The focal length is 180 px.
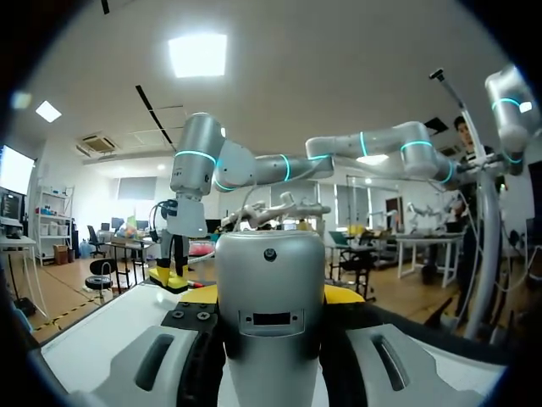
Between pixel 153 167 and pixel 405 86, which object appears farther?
pixel 153 167

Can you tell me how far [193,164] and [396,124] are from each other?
3.252 m

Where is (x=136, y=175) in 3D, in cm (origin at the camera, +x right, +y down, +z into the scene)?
(-403.7, -98.2, 402.9)

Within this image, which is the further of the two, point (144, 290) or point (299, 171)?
point (299, 171)

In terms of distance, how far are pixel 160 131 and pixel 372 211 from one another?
5.611 m

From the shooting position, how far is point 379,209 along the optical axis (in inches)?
191.60

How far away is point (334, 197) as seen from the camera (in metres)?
5.299

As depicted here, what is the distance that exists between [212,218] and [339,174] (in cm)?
368.1

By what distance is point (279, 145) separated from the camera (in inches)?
138.64

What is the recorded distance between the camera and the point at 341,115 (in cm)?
236.9

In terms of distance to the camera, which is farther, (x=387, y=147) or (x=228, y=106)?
(x=228, y=106)

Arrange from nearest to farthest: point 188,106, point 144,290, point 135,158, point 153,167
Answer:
point 144,290 → point 188,106 → point 135,158 → point 153,167

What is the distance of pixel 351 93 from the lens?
182.2cm

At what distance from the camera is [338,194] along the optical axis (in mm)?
5198

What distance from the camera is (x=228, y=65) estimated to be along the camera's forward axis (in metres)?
1.428

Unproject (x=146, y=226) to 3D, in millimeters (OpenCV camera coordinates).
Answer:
(-3517, 473, 4001)

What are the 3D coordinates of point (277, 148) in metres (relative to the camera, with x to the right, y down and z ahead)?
(0.048, -1.295, 3.677)

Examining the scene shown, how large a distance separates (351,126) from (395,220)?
3455mm

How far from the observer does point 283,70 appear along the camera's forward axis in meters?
1.561

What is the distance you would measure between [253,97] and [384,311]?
249.3 centimetres

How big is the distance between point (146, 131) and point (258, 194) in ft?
11.192

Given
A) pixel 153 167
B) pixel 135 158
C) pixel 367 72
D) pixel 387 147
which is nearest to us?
pixel 387 147

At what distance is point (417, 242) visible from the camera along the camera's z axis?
7.497 feet
